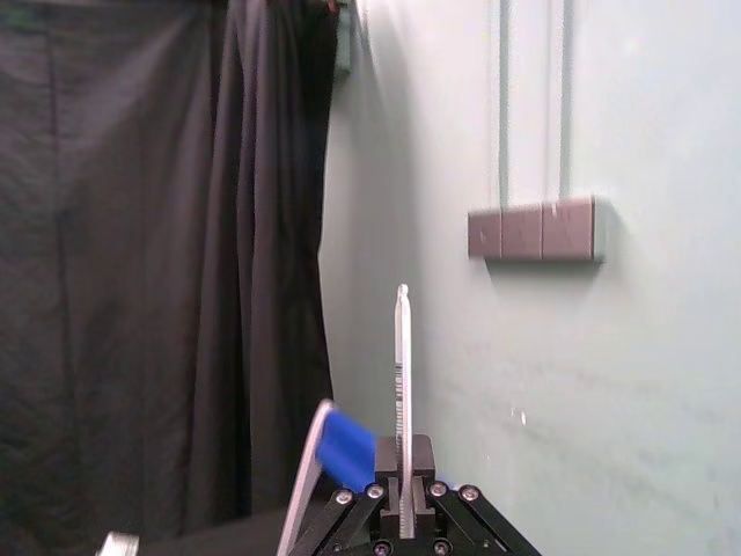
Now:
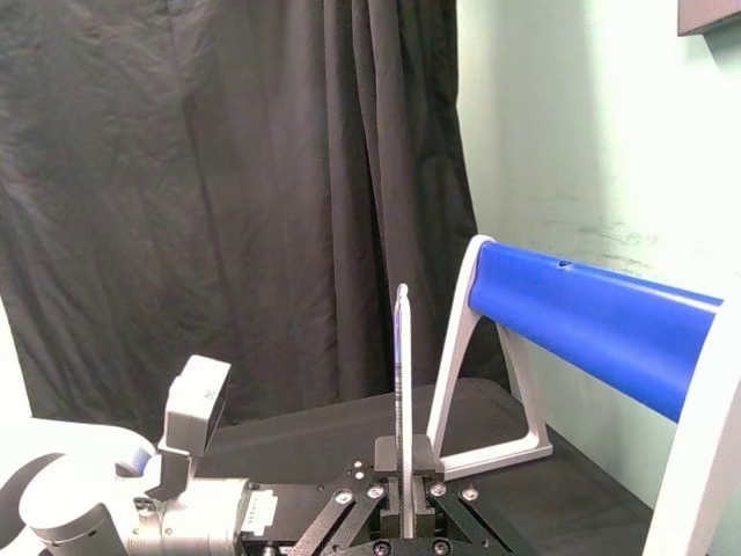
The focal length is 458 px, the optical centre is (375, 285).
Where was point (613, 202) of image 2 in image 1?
[432, 354]
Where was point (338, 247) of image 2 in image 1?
[202, 370]
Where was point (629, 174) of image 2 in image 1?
[443, 336]
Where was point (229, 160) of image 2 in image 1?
[98, 275]
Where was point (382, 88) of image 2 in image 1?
[258, 244]
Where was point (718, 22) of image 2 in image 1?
[490, 256]
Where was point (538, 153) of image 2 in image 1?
[382, 302]
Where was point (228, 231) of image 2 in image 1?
[85, 343]
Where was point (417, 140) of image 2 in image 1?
[284, 287]
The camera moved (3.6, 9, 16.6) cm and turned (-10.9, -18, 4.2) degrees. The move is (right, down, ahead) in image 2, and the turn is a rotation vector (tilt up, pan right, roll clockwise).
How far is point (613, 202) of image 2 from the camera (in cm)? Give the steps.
Match in image 1: (432, 354)
Lens distortion: small
With the camera's turn undone = (432, 354) rotated by (10.9, 18, -4.2) degrees = (591, 258)
Disparity in y = 258 - 202 = 56 px
Pixels from centre = 258 - 285 = -27 px
Depth = (focal length * move down - pixels from centre * move ahead) / disparity = (458 * 9 - (-27) * 16.6) / 56 = (4122 - (-448.2)) / 56 = 4570.2 / 56 = 81.6 cm
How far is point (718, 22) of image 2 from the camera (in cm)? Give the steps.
Match in image 1: (490, 256)
Lens distortion: small
With the camera's turn undone = (490, 256) rotated by (10.9, 18, -4.2) degrees = (664, 139)
Disparity in y = 139 - 22 = 117 px
Pixels from centre = 139 - 285 = -146 px
Depth = (focal length * move down - pixels from centre * move ahead) / disparity = (458 * 9 - (-146) * 16.6) / 117 = (4122 - (-2423.6)) / 117 = 6545.6 / 117 = 55.9 cm
